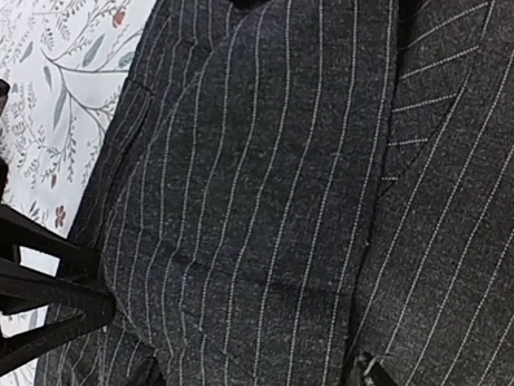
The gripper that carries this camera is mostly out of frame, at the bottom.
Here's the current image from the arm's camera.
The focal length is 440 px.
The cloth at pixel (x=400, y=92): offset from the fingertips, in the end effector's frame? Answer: 4.8 centimetres to the right, 4.6 centimetres up, 6.9 centimetres forward
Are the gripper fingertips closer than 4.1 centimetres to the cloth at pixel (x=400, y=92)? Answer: Nope
